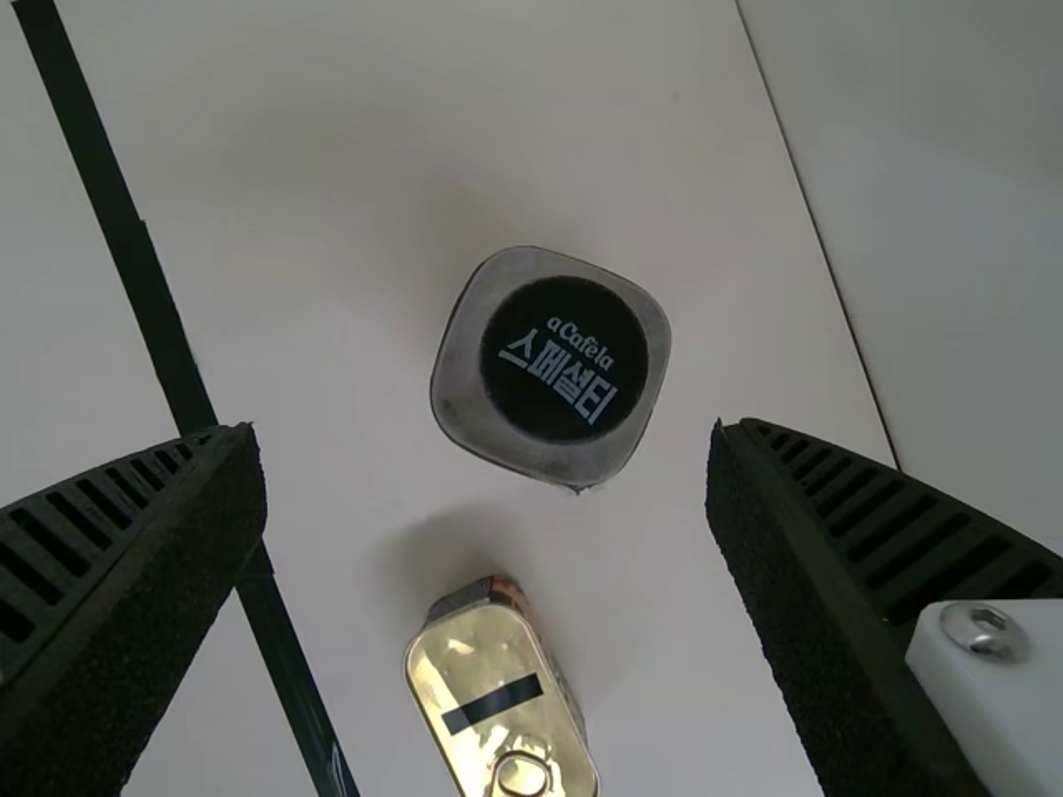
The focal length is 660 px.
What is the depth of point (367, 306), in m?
0.31
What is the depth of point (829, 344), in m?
0.32
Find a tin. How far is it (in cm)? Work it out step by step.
Location: (492, 696)
Edges: (433, 738), (562, 676)
Span in pixels = √((562 - 433)² + (738 - 676)²) = 143 px
Physical span ≈ 5.9 cm
Distance from the camera = focal length × physical span / span in pixels = 660 × 5.9 / 143 = 27.2 cm
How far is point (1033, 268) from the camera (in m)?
0.21
